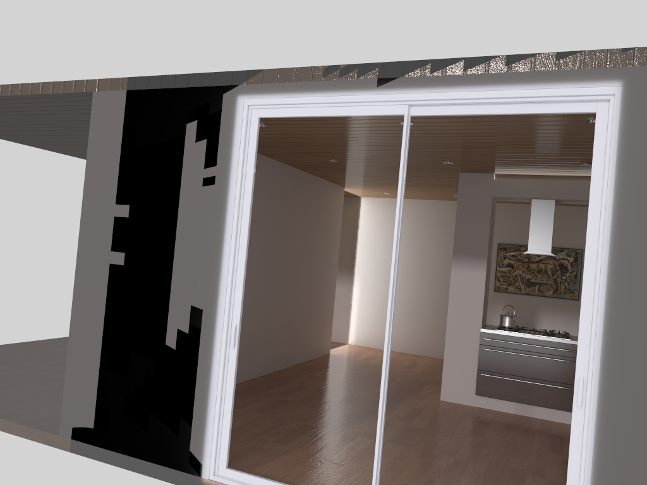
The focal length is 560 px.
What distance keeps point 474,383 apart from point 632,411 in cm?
373

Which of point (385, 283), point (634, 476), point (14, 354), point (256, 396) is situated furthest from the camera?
point (385, 283)

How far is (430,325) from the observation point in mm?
9636

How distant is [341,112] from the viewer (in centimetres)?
358

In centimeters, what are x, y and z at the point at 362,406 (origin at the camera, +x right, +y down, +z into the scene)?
(42, 176, 601)

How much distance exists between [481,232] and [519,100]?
353 cm

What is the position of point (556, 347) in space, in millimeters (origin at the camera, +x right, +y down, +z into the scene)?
(2518, 1131, 6061)

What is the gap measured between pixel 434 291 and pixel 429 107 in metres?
6.61

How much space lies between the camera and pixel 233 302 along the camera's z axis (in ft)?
12.5

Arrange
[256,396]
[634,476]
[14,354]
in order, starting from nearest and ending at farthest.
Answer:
[634,476] < [256,396] < [14,354]

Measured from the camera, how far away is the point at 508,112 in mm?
3191

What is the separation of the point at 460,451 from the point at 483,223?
8.93 feet

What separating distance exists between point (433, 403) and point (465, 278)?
1489 millimetres

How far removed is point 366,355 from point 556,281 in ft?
10.7

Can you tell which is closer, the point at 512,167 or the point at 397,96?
the point at 397,96

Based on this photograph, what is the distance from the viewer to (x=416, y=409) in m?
6.08

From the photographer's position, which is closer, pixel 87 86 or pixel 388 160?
pixel 87 86

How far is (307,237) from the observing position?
795 cm

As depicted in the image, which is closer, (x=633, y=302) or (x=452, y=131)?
(x=633, y=302)

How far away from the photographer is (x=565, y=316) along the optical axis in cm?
880

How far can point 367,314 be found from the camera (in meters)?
10.1

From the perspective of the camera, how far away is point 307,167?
7279 mm

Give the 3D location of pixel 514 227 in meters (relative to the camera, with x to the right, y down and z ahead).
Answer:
(3.13, -0.24, 9.17)
